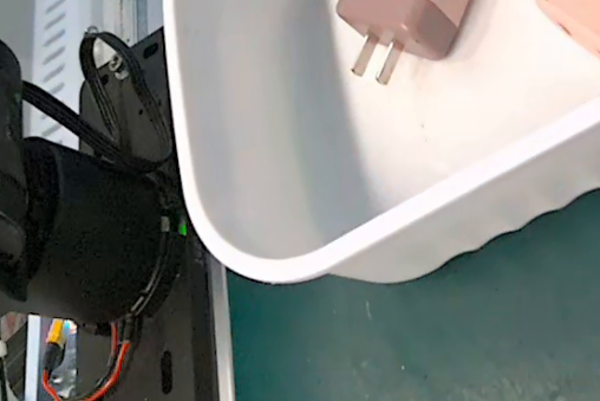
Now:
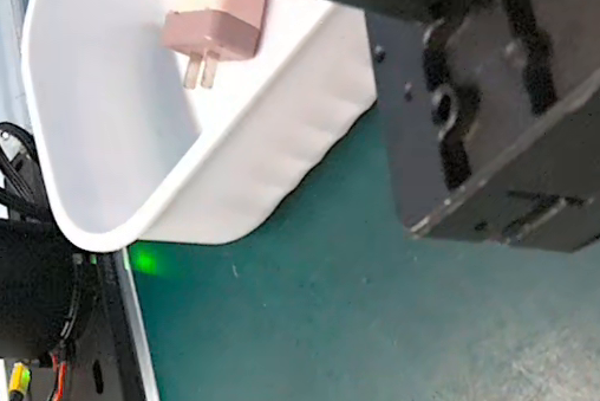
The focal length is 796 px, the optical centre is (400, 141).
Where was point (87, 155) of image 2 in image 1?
[226, 128]
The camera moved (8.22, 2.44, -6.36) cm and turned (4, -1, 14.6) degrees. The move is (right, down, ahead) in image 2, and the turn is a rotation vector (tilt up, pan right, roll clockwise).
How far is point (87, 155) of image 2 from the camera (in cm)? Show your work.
Same point in image 1: (226, 128)
Lens distortion: small
With the camera's turn undone = (226, 128) rotated by (-4, 1, -14.6) degrees = (249, 226)
Disparity in x = 249 − 87 = 162 px
Pixels from centre = 249 − 400 = -151 px
Depth = (focal length × move right − pixels from centre × move ahead) ÷ disparity = (796 × 8.22 − (-151) × (-6.36)) ÷ 162 = (6543.12 − 960.36) ÷ 162 = 5582.76 ÷ 162 = 34.5 cm
